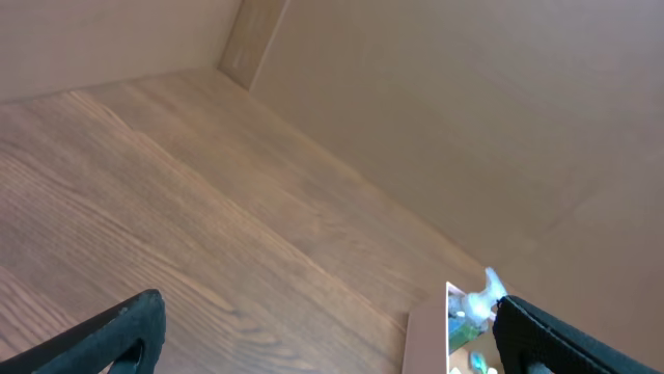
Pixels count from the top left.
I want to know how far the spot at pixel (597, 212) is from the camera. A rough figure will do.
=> 0.75 meters
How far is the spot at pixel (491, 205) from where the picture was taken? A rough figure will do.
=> 0.82 meters
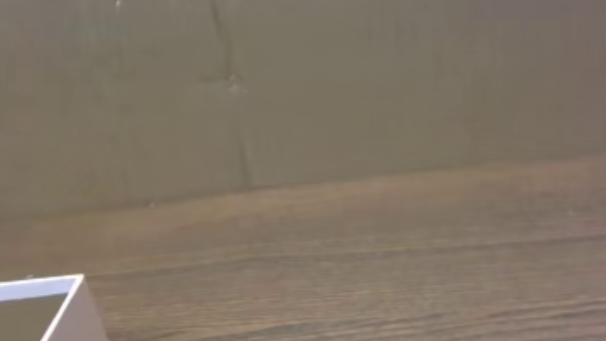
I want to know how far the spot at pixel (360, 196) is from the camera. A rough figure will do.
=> 0.59 meters
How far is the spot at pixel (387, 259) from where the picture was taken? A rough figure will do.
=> 0.47 meters
